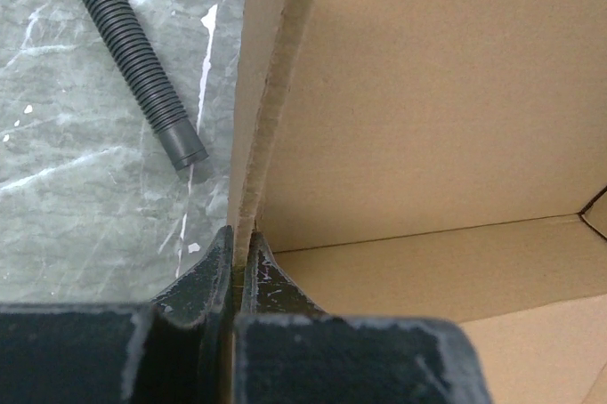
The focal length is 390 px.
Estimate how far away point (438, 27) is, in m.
0.143
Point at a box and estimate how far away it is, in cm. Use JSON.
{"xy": [436, 170], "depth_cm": 19.5}
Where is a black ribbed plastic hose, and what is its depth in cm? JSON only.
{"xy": [174, 132], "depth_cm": 23.7}
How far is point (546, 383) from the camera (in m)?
0.251
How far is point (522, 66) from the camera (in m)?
0.164
